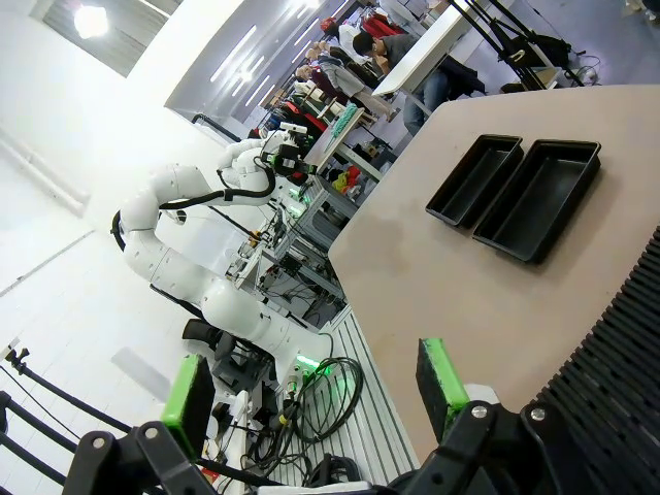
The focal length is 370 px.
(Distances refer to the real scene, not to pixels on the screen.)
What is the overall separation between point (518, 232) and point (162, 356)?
3.562m

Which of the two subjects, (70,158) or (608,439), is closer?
(608,439)

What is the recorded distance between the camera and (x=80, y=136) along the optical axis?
3558 mm

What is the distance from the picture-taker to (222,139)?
3.995m

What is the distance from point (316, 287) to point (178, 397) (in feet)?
10.699

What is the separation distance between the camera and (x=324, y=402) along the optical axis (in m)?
0.919

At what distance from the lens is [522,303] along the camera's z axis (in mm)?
400

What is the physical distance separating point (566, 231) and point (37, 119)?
201.32 inches

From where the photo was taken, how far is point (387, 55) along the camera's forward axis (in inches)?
97.82

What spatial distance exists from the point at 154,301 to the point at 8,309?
177.6cm

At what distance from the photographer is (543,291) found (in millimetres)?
380

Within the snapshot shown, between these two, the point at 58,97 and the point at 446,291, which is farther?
the point at 58,97

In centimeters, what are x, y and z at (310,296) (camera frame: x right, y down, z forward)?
(-18.5, 37.3, 341.1)

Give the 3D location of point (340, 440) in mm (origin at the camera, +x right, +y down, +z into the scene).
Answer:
(22, 420, 779)

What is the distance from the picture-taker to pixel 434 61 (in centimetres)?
178.9

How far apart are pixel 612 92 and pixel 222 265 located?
257.2 centimetres

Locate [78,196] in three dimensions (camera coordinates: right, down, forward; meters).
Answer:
(-3.055, -0.719, 3.776)

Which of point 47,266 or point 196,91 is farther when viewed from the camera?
point 196,91

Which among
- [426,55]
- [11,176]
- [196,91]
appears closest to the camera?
[426,55]

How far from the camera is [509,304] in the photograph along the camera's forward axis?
0.417 metres

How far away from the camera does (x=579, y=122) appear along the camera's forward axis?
46.1 centimetres

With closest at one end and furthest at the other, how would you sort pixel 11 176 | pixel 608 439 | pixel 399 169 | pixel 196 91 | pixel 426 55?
pixel 608 439 < pixel 399 169 < pixel 426 55 < pixel 11 176 < pixel 196 91

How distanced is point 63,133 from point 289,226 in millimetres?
3245
